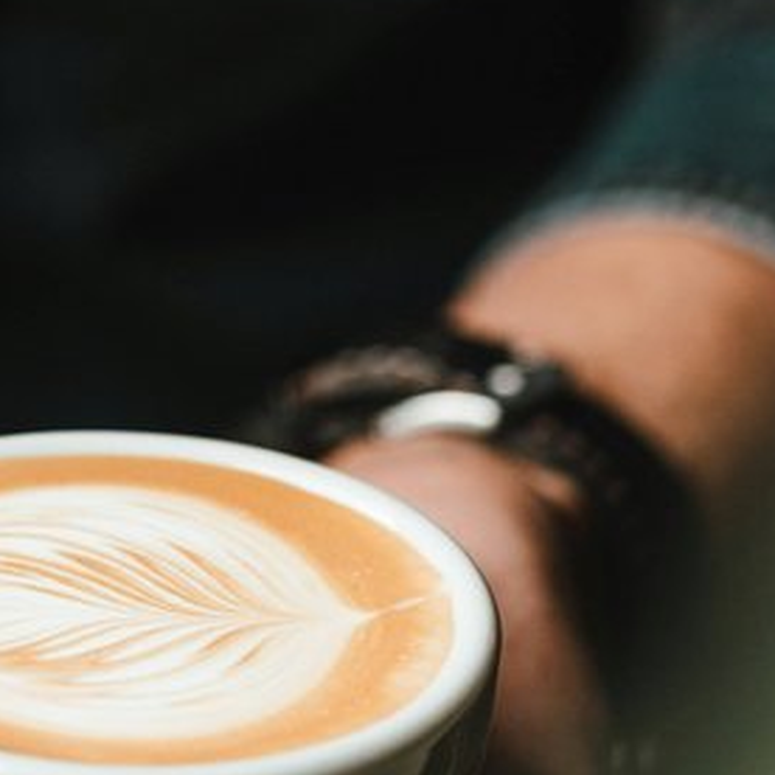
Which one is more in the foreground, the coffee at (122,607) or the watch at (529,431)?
The coffee is closer.
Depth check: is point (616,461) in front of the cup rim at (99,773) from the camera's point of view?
No.
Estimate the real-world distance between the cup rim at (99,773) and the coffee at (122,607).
Just about 4.5 cm.
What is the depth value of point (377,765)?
About 34.4 cm from the camera.
